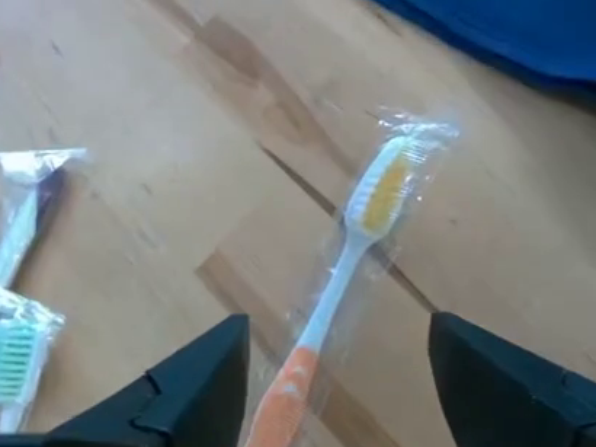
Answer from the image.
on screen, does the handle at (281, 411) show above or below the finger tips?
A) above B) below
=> B) below
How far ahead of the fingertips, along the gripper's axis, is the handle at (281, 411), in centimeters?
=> 1.7 centimeters
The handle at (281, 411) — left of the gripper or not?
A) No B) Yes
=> B) Yes
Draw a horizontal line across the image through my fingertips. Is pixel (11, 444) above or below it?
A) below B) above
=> A) below
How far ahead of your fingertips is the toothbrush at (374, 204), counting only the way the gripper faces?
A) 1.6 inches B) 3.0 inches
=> A) 1.6 inches
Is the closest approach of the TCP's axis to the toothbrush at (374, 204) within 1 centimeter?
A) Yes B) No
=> B) No
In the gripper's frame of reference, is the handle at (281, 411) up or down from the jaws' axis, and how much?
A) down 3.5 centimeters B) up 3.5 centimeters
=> A) down 3.5 centimeters
